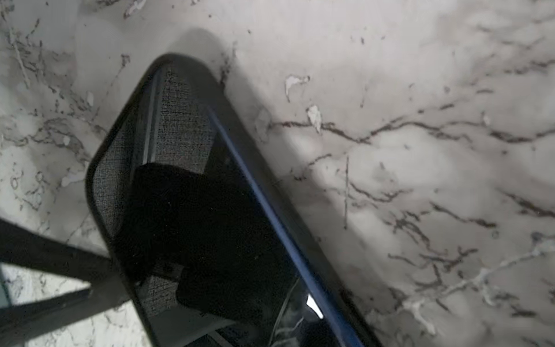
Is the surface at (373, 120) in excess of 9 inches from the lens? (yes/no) No.
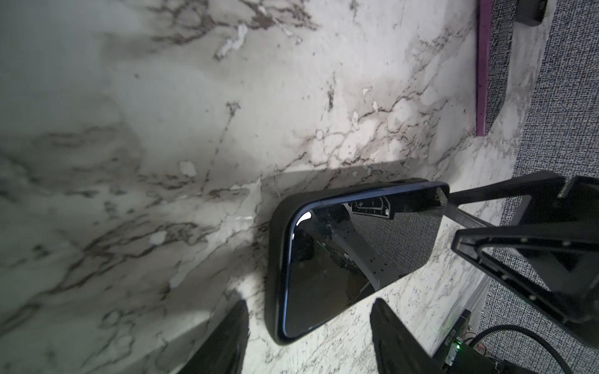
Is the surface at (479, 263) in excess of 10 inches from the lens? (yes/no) No.
